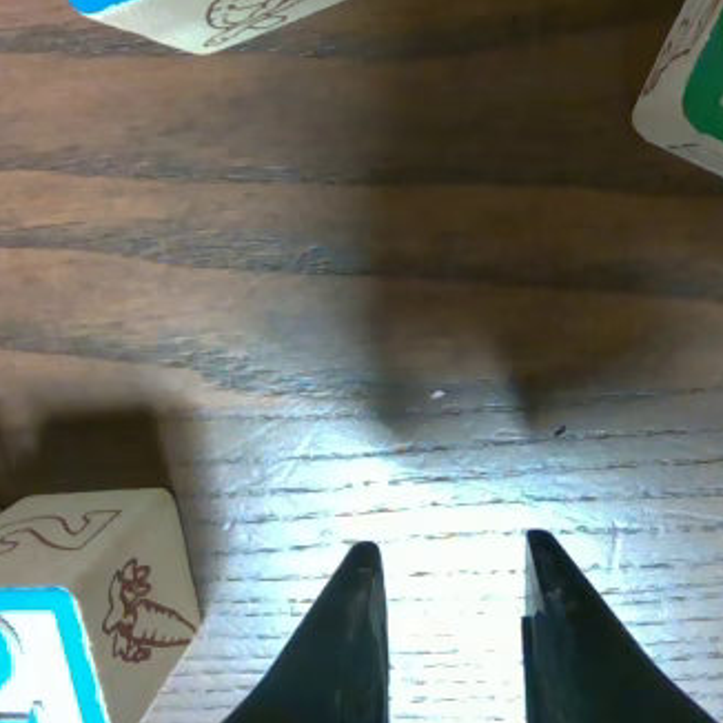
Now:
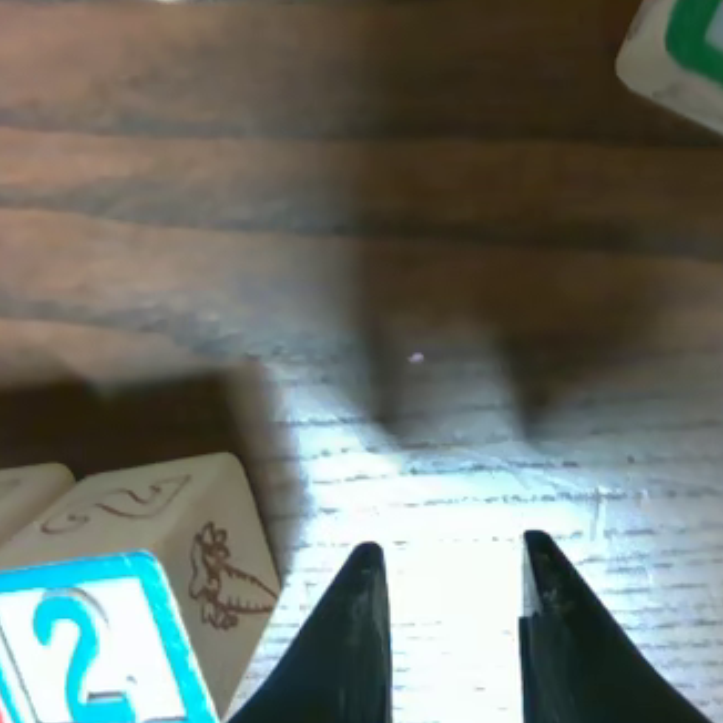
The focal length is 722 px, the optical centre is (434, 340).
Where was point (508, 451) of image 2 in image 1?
[526, 485]
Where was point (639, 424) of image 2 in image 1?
[655, 460]
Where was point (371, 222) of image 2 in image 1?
[395, 264]
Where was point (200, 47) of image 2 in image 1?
[233, 97]
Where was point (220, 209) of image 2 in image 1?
[249, 251]
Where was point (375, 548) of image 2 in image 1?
on the gripper
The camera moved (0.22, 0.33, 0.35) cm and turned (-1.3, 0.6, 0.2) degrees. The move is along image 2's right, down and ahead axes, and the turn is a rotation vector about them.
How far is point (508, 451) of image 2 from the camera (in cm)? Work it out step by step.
In image 1: (526, 485)
Lens distortion: small
Corrected for the turn = (526, 485) rotated by (1.3, -0.6, -0.2) degrees = (518, 468)
Disparity in y = 468 - 451 = 17 px
Pixels from centre = 468 - 340 = 128 px
Depth = (focal length × move down - pixels from centre × move ahead) / disparity = (722 × 0.33 - 128 × 0.35) / 17 = (238.26 - 44.8) / 17 = 193.46 / 17 = 11.4 cm
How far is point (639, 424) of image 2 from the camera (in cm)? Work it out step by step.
In image 1: (655, 460)
Lens distortion: small
Corrected for the turn = (655, 460) rotated by (1.3, -0.6, -0.2) degrees = (646, 442)
Disparity in y = 442 - 424 = 18 px
Pixels from centre = 442 - 340 = 102 px
Depth = (focal length × move down - pixels from centre × move ahead) / disparity = (722 × 0.33 - 102 × 0.35) / 18 = (238.26 - 35.7) / 18 = 202.56 / 18 = 11.3 cm
